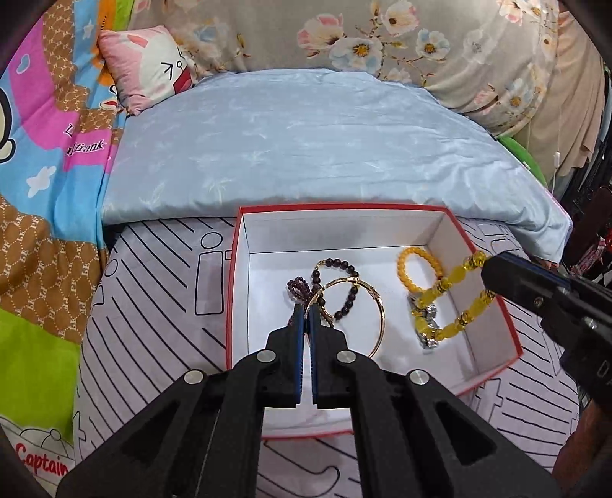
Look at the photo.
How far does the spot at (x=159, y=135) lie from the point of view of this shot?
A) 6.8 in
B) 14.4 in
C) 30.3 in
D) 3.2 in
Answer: B
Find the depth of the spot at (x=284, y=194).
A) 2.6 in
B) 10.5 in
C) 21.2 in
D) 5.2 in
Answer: B
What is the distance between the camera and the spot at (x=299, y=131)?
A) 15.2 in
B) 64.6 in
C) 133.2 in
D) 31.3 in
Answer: A
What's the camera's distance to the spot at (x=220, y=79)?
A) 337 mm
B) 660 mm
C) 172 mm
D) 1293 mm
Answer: B
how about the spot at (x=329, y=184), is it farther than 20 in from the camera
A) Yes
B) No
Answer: B
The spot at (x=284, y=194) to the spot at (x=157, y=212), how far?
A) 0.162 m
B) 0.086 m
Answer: A
